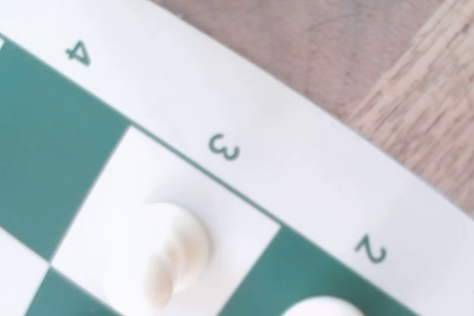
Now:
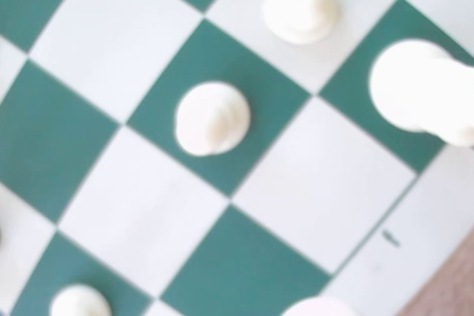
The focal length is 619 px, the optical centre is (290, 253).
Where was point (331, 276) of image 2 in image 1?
out of view
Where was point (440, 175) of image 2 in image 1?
out of view
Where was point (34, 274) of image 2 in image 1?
out of view
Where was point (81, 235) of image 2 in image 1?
out of view
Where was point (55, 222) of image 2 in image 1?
out of view
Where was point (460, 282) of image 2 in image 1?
out of view
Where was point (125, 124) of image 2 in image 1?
out of view
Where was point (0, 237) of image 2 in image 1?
out of view
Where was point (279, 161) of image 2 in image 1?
out of view
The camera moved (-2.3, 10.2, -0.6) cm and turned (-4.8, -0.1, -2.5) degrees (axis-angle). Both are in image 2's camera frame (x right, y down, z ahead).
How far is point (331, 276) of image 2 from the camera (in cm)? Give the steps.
Match in image 1: out of view, so can't triangulate
Depth ≈ 17.7 cm
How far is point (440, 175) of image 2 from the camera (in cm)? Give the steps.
Match in image 1: out of view, so can't triangulate
Depth ≈ 16.8 cm
